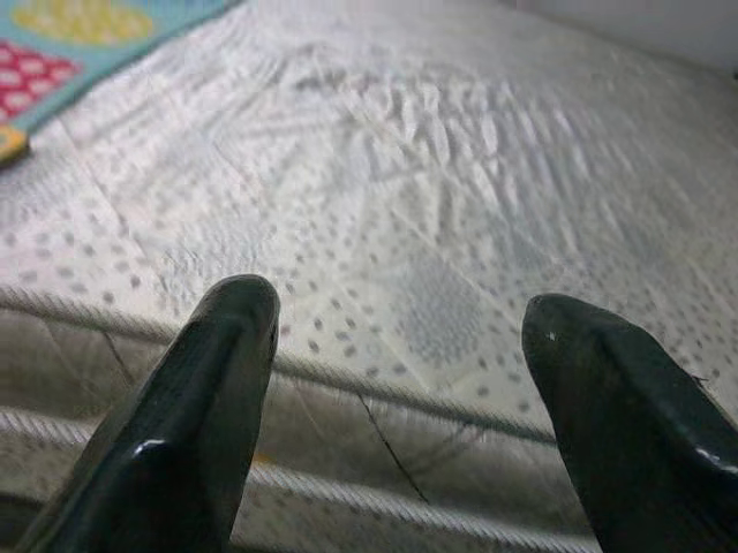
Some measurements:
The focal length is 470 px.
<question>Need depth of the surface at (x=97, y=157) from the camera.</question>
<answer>Maybe 35.0cm.</answer>
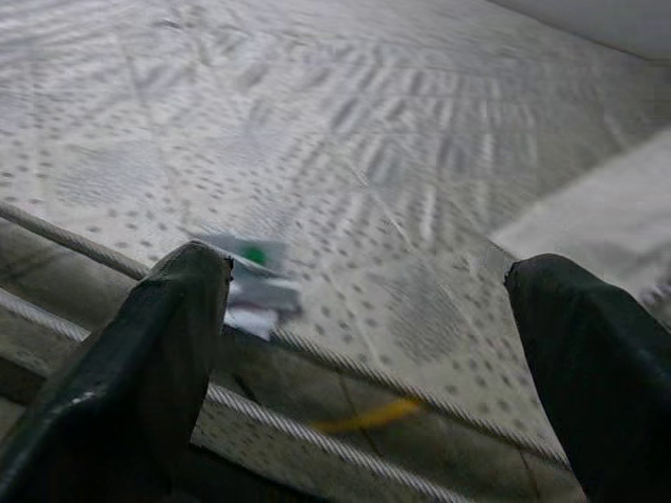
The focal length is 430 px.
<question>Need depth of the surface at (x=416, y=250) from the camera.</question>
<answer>Maybe 40.6cm.</answer>
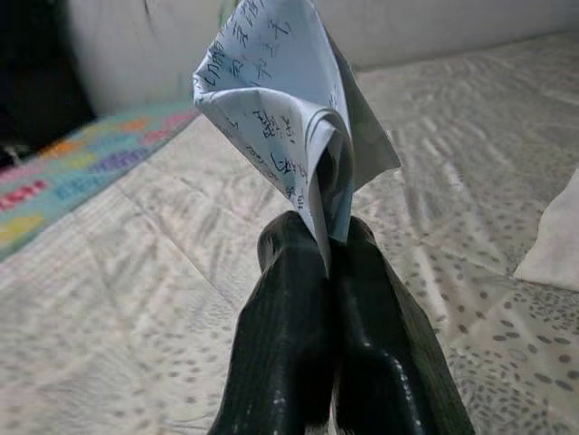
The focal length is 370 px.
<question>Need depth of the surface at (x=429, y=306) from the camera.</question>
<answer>Maybe 30.3cm.</answer>
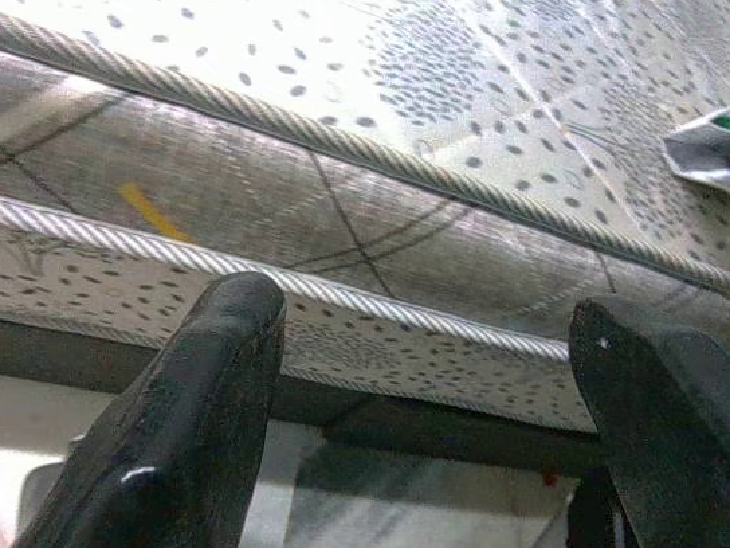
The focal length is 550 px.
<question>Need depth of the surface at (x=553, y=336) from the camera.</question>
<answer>Maybe 28.4cm.</answer>
